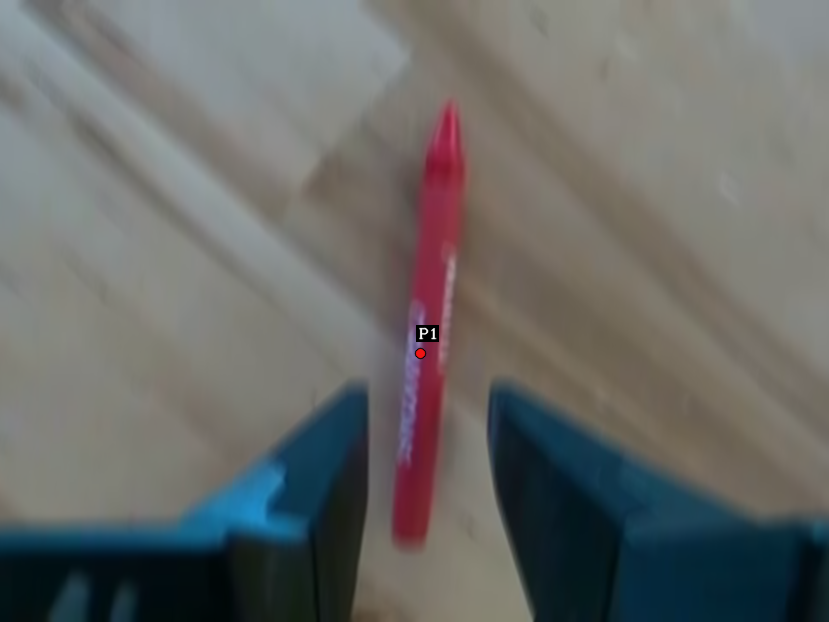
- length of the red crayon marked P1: 8.9 cm
